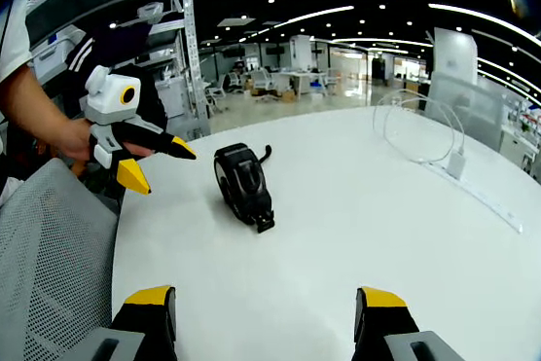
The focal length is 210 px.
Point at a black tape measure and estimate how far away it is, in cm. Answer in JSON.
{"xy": [238, 170], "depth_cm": 23.0}
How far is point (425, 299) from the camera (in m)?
0.135
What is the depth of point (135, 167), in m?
0.193
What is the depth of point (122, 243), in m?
0.237
